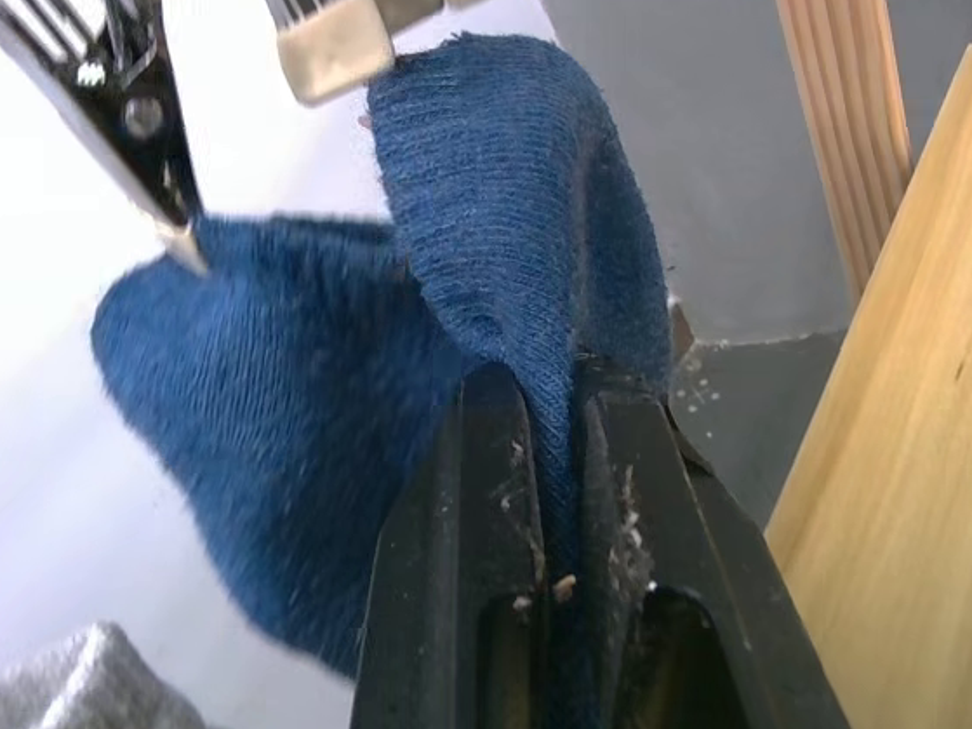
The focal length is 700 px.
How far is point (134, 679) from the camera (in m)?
0.088
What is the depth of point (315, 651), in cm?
10.1
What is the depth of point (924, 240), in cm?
29.6
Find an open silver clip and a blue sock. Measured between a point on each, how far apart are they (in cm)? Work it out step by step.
Open silver clip: at (339, 53), depth ~ 9.8 cm
Blue sock: at (263, 409), depth ~ 9.4 cm
Difference across the image ~ 5.1 cm
Depth difference = 9.8 - 9.4 = 0.4 cm
Distance = sqrt(difference across the image**2 + depth difference**2) = sqrt(5.1**2 + 0.4**2) = 5.1 cm
